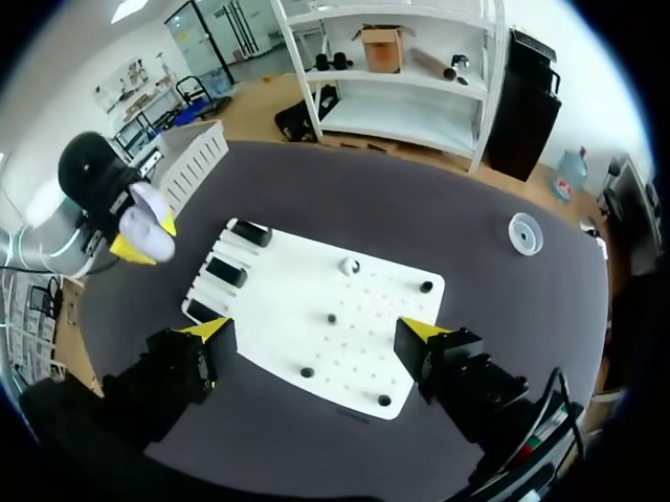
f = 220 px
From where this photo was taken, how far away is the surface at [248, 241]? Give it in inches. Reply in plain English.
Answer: The depth of the surface at [248, 241] is 10.6in.
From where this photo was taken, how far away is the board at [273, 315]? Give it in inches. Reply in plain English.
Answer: The depth of the board at [273, 315] is 9.1in.
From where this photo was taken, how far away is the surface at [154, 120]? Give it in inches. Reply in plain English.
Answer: The depth of the surface at [154, 120] is 103.4in.
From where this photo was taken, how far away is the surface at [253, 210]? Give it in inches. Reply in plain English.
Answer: The depth of the surface at [253, 210] is 12.6in.
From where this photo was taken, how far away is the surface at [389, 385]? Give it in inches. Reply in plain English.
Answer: The depth of the surface at [389, 385] is 6.8in.
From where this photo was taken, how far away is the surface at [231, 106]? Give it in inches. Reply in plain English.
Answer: The depth of the surface at [231, 106] is 99.4in.
